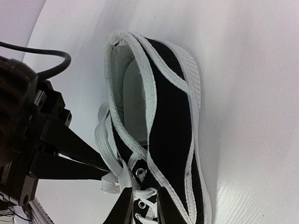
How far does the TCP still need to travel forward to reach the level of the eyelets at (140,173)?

Approx. 23 millimetres.

